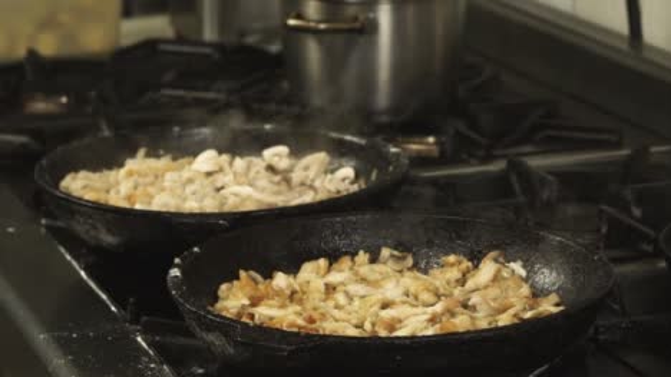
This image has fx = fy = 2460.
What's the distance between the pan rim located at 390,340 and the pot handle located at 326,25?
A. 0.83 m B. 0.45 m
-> A
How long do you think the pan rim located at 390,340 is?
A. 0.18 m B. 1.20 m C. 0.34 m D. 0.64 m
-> C
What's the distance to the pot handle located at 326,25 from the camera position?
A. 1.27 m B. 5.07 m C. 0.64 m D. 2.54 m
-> D
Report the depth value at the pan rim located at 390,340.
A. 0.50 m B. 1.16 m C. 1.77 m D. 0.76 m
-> C
